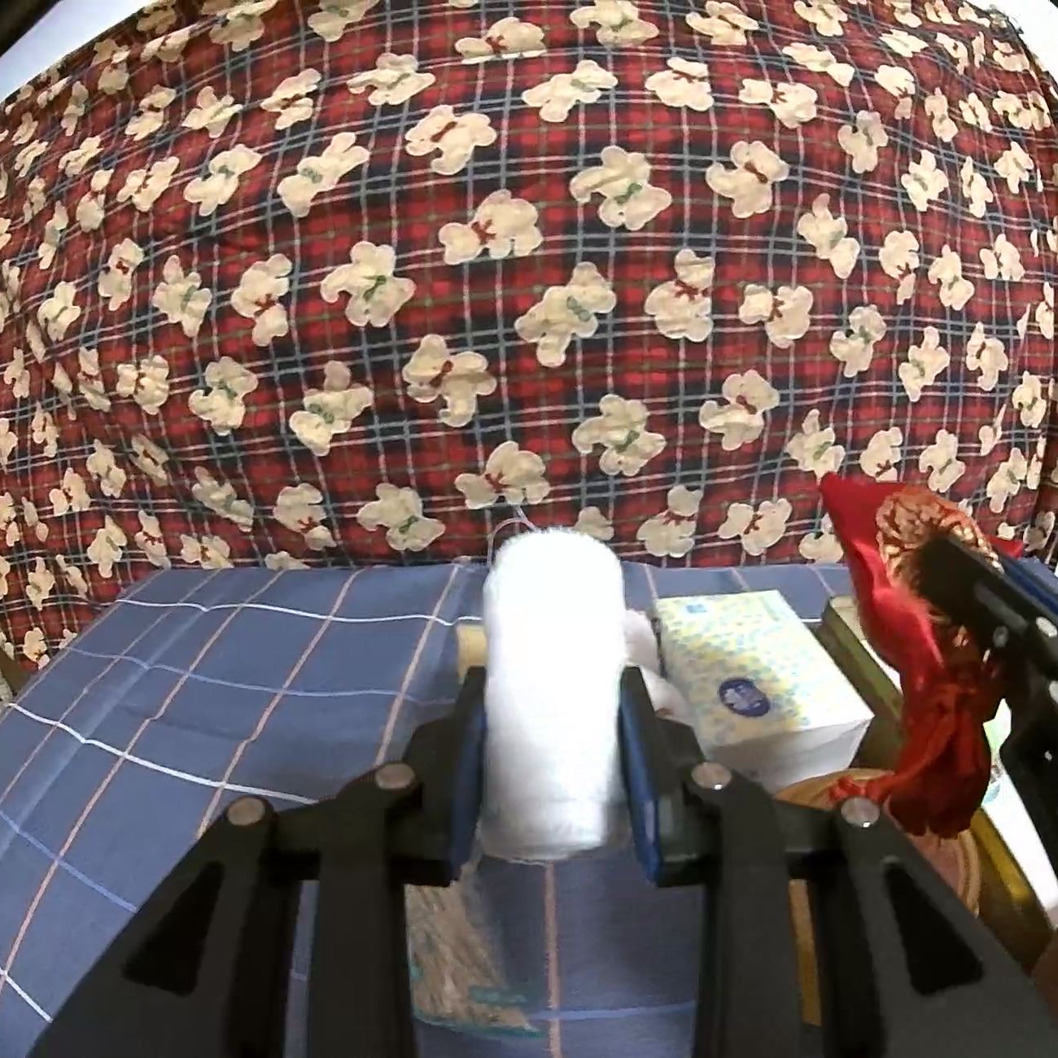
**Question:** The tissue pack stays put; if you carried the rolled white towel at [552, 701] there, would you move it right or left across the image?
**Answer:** Right

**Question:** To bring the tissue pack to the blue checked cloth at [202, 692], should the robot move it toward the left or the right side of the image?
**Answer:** Left

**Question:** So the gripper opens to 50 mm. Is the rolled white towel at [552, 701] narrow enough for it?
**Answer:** Yes

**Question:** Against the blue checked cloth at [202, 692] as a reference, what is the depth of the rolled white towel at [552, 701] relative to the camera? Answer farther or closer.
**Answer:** Closer

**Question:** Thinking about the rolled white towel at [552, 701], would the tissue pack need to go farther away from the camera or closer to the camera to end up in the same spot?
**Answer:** Closer

